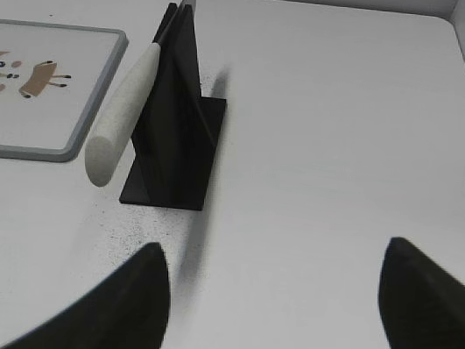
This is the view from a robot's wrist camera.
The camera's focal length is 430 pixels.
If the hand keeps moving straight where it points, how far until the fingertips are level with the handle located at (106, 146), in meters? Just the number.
0.142
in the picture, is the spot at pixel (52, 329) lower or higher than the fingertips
lower
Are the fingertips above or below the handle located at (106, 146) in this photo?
below
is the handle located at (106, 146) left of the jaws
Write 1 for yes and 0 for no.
1
